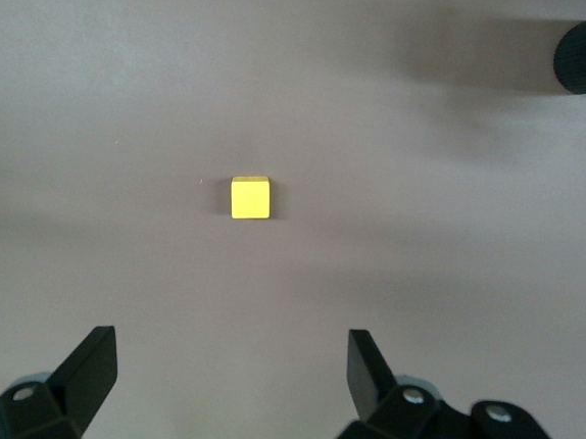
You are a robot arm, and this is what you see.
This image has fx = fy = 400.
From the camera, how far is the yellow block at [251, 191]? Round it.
51 cm

